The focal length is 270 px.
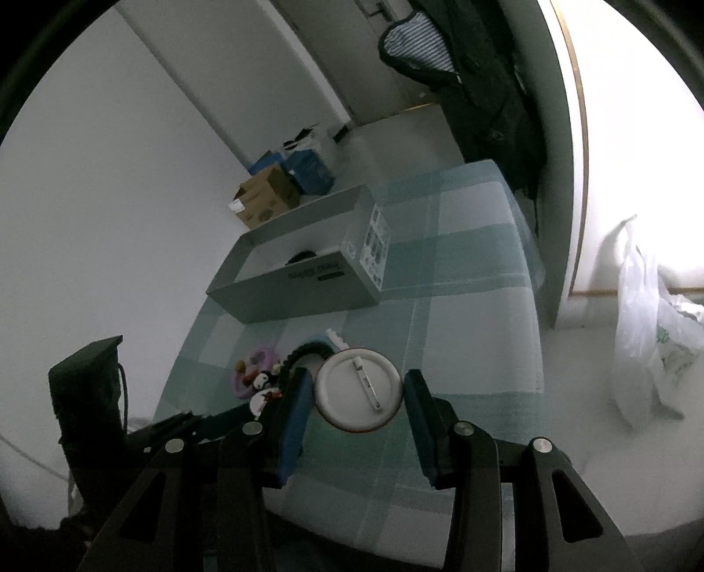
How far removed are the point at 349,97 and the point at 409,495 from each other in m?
2.685

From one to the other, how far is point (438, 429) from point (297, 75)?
8.102ft

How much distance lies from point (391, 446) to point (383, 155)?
5.424 feet

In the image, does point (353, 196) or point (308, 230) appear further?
point (308, 230)

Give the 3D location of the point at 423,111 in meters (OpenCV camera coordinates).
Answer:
(0.534, -1.599, 1.775)

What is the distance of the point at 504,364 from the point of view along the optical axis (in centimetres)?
14.1

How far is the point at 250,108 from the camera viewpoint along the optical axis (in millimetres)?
1241

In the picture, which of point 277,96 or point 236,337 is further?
point 277,96

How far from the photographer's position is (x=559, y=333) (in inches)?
19.33

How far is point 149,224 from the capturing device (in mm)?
834

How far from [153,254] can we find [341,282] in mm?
1068

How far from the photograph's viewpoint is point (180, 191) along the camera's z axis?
93.9cm

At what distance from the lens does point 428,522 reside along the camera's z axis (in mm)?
106

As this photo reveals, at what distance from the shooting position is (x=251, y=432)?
72 millimetres

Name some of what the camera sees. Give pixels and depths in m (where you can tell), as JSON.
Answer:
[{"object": "blue box", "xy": [310, 172], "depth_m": 1.316}, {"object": "white plastic bag", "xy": [651, 326]}, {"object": "round white pin-back badge", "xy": [357, 390], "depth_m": 0.114}, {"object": "brown cardboard box", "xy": [264, 196], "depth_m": 1.084}]

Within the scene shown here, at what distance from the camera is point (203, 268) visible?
3.507 feet

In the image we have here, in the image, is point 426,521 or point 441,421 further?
point 426,521

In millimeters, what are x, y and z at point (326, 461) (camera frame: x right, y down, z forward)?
(-21, 102, 156)
